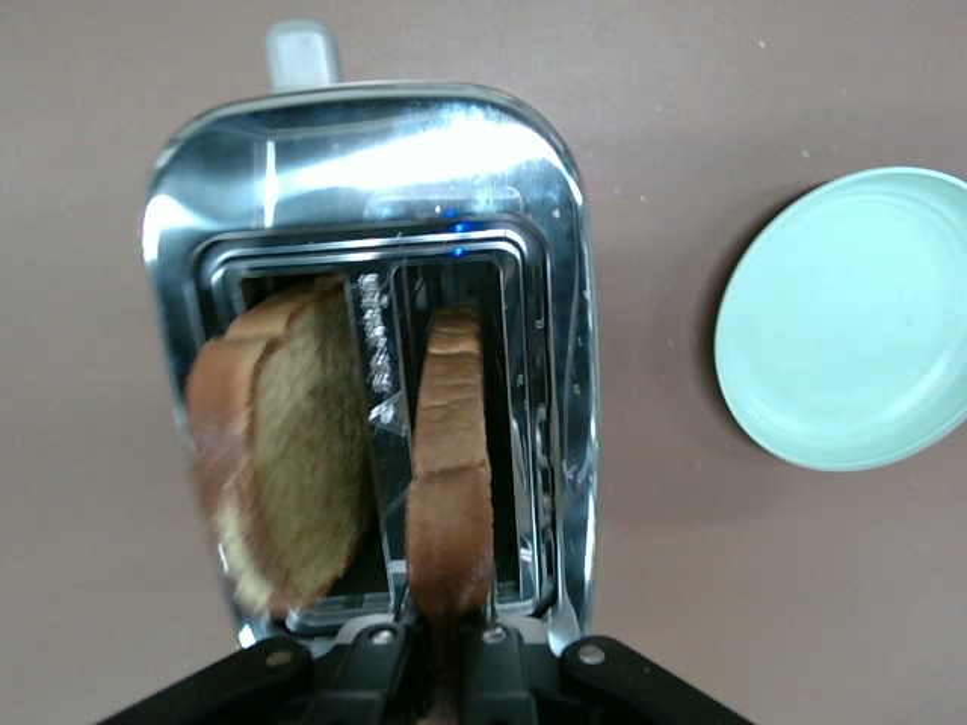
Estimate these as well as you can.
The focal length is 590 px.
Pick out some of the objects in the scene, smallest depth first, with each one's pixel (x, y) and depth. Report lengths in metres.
1. silver metal toaster: [422, 197]; 0.183 m
2. mint green plate: [840, 336]; 0.392 m

